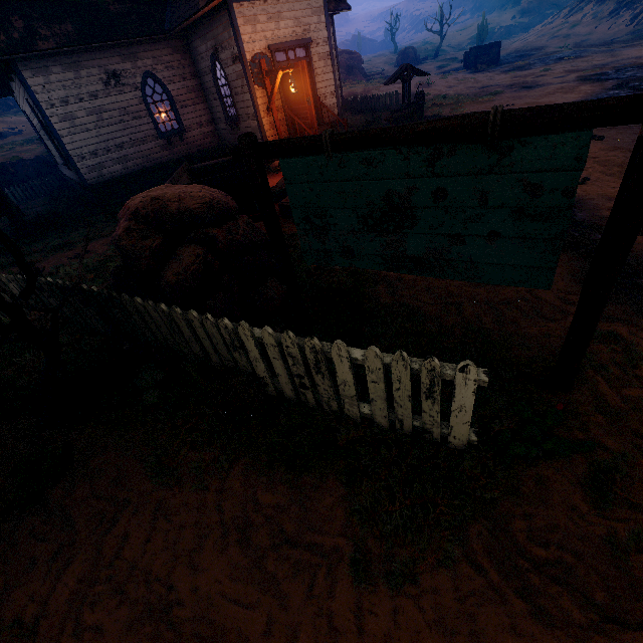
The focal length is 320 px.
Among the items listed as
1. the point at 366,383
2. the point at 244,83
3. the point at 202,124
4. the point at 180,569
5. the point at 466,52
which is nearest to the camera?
the point at 180,569

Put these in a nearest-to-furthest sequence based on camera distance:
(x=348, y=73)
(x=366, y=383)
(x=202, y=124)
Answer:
1. (x=366, y=383)
2. (x=202, y=124)
3. (x=348, y=73)

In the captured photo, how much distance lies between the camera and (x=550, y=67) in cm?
2231

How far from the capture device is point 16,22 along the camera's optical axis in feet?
33.6

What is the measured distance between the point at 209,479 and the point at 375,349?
197 cm

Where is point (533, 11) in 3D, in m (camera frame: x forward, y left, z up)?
(52.91, -34.97, 51.00)

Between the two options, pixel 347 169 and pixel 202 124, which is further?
pixel 202 124

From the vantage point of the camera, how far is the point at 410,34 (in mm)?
74062

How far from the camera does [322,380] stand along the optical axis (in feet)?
9.65

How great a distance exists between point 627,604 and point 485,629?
82 cm

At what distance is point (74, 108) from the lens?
1156cm

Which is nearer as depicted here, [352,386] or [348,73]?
[352,386]

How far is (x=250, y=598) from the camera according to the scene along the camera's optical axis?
2211mm

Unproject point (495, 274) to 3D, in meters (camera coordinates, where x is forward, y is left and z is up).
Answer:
(2.71, -1.47, 0.39)

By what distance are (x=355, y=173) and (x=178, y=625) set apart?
11.8 feet

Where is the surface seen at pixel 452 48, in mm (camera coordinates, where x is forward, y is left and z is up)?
(53156, -21678, 45100)

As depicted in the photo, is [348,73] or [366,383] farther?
[348,73]

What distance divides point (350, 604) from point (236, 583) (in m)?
0.82

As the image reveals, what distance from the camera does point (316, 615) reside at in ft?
6.77

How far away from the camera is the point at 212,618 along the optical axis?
85.4 inches

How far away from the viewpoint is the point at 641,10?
28703 mm

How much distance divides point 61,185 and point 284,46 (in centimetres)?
1725

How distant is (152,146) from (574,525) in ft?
54.9
